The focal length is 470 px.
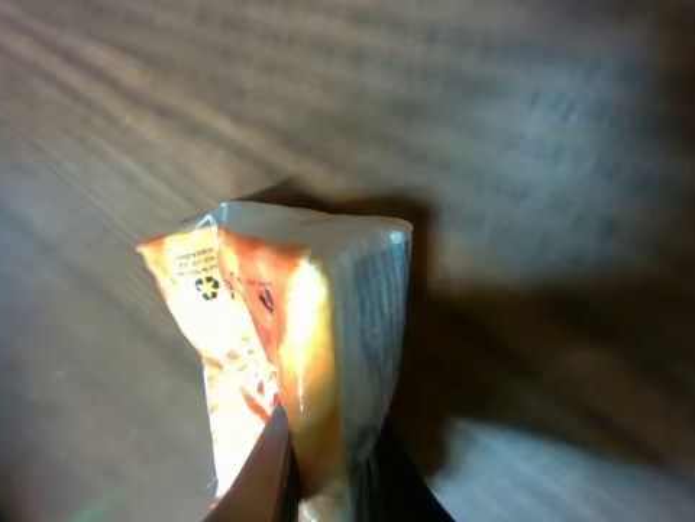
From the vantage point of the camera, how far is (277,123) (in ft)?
0.32

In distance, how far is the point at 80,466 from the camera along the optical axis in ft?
0.69

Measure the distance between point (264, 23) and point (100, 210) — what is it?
3.21 inches

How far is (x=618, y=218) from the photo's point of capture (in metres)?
0.07

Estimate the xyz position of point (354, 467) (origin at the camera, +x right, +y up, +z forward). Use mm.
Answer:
(1, -31, 70)

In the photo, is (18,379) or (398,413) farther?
(18,379)

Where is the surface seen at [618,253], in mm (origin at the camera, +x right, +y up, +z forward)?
(41, 1, 73)

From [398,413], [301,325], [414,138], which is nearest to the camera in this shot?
[301,325]

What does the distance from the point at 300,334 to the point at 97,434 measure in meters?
0.17

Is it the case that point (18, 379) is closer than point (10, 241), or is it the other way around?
point (10, 241)

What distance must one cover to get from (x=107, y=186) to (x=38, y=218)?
0.05 meters

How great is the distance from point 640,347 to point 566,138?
3.5cm

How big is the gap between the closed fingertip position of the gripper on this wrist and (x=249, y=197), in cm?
5.4

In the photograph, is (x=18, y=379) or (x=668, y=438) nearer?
(x=668, y=438)

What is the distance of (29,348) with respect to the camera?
0.651 ft

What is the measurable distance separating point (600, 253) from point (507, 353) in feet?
0.08

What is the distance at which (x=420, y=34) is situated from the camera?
7.7cm

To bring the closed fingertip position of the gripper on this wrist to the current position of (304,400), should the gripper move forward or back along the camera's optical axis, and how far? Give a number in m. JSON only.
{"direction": "back", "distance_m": 0.030}

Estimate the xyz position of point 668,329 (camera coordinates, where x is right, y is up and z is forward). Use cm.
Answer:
(4.9, -1.0, 7.3)

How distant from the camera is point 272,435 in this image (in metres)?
0.08

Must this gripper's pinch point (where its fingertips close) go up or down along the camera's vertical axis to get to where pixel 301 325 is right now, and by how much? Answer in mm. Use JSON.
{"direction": "up", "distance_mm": 26}

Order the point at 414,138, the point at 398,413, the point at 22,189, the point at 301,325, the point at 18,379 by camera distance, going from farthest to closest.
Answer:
the point at 18,379 > the point at 22,189 > the point at 398,413 > the point at 414,138 > the point at 301,325

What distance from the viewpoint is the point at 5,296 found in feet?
0.64

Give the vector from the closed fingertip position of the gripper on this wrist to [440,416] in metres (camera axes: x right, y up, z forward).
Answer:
(0.023, 0.002, 0.005)

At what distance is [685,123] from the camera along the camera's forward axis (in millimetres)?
64

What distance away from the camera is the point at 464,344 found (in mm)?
91
